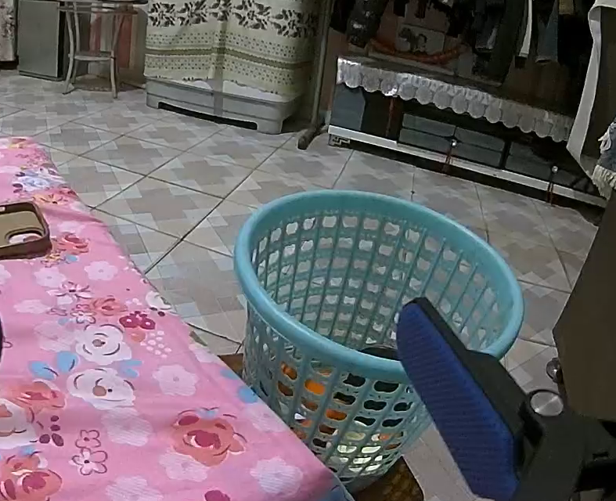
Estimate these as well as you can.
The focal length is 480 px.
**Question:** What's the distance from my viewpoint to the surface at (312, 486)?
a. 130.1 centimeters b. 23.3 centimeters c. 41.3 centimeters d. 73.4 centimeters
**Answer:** b.

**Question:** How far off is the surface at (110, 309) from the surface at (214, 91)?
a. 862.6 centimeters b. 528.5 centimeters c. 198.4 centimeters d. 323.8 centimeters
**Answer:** c.

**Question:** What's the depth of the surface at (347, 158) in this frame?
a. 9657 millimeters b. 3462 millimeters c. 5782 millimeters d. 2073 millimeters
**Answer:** d.

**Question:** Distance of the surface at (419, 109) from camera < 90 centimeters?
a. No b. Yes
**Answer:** a.

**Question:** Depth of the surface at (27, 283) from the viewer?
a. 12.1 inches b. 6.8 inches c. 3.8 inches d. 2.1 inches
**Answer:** a.

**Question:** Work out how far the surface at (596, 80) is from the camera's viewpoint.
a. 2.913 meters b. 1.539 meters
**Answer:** b.

